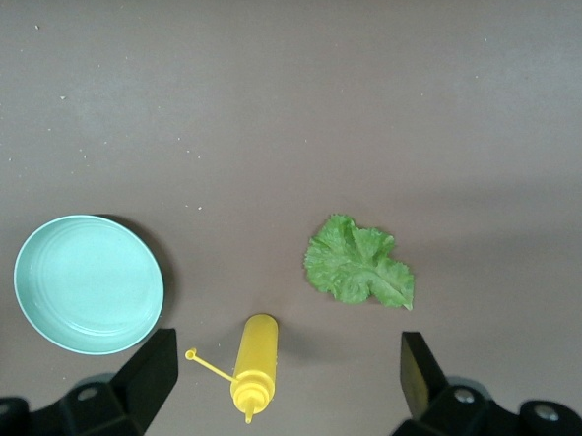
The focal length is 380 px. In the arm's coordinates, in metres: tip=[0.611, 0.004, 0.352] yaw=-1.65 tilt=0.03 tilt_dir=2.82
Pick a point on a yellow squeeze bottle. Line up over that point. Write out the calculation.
Yellow squeeze bottle: pixel (252, 389)
Spot straight below the gripper: (308, 208)
Offset right in the picture ≈ -0.060 m
Offset up in the picture ≈ -0.168 m
Picture right, in the arm's axes = (cos(yaw), sin(yaw)) = (cos(-1.65), sin(-1.65)) = (-0.079, -0.997)
Picture up, in the arm's axes = (-sin(yaw), cos(yaw)) = (0.997, -0.079)
Move = offset right · picture right + offset up · picture up = -0.060 · (-0.079, -0.997) + (-0.168) · (0.997, -0.079) = (-0.163, 0.073) m
Target = tip + move = (0.611, 0.004) + (-0.163, 0.073) = (0.448, 0.077) m
Length of the move = √((-0.163)² + 0.073²) = 0.179 m
Lined up to begin with (within 0.02 m)? 0.179 ≥ 0.02, so no
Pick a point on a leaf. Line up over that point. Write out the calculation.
Leaf: pixel (349, 266)
Spot straight below the gripper: (308, 208)
Offset right in the picture ≈ 0.053 m
Offset up in the picture ≈ -0.079 m
Picture right, in the arm's axes = (cos(yaw), sin(yaw)) = (cos(-1.65), sin(-1.65)) = (-0.079, -0.997)
Picture up, in the arm's axes = (-sin(yaw), cos(yaw)) = (0.997, -0.079)
Move = offset right · picture right + offset up · picture up = 0.053 · (-0.079, -0.997) + (-0.079) · (0.997, -0.079) = (-0.083, -0.047) m
Target = tip + move = (0.611, 0.004) + (-0.083, -0.047) = (0.528, -0.043) m
Length of the move = √((-0.083)² + (-0.047)²) = 0.095 m
Lined up to begin with (within 0.02 m)? 0.095 ≥ 0.02, so no
